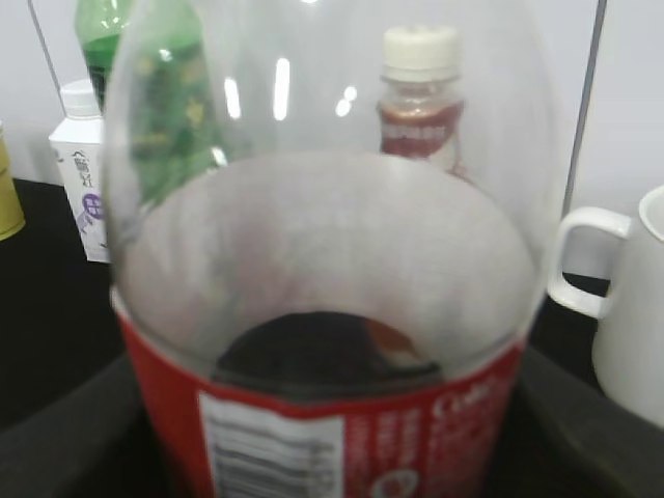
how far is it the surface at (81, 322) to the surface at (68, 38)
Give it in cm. 23.8 centimetres
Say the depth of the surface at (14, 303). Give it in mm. 348 millimetres
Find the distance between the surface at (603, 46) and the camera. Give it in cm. 29.1 centimetres
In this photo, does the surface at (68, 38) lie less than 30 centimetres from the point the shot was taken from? no
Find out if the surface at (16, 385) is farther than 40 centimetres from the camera no
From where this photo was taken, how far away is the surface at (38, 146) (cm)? 49.9 centimetres
